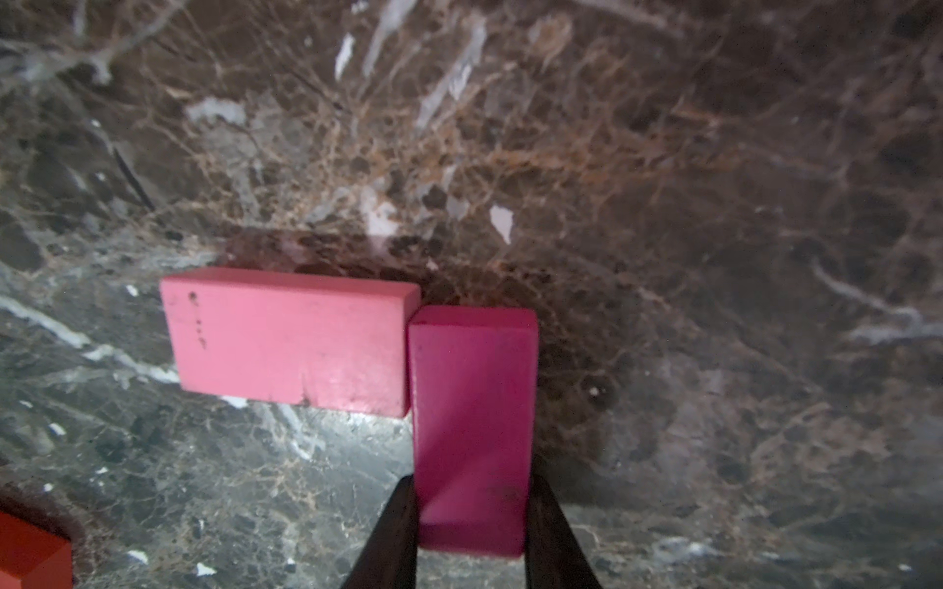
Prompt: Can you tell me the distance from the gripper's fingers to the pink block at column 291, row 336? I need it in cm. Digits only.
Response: 6.3

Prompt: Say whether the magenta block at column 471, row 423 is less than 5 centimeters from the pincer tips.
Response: Yes

